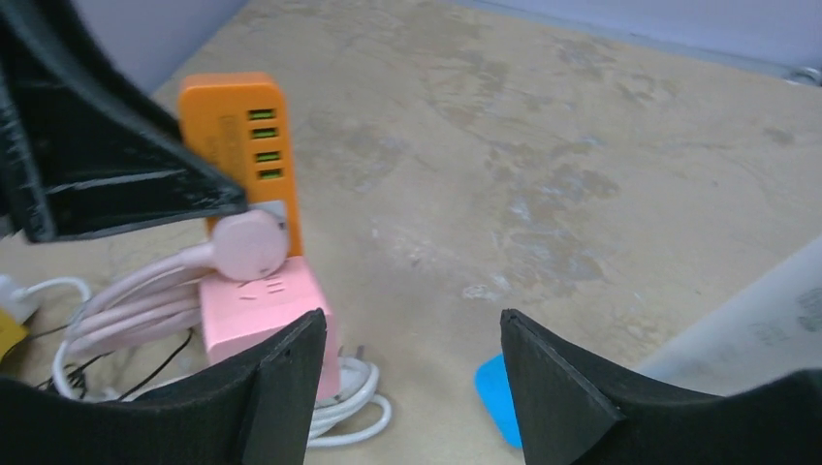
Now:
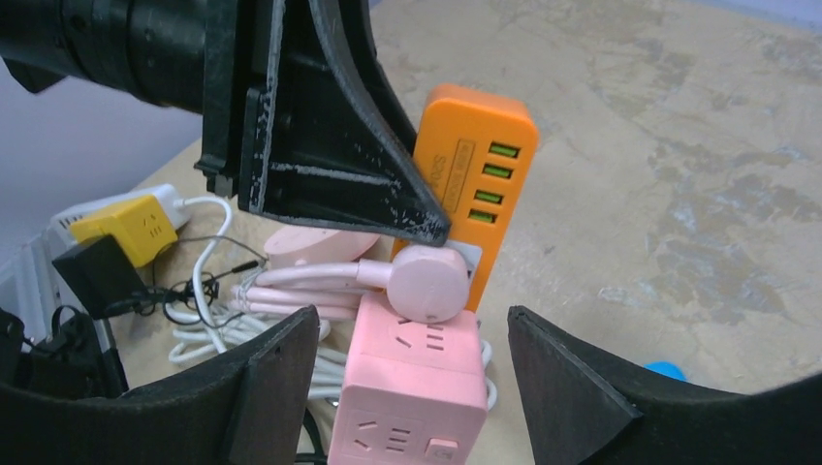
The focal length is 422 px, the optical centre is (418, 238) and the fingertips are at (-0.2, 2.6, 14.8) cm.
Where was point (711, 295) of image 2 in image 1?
[549, 275]
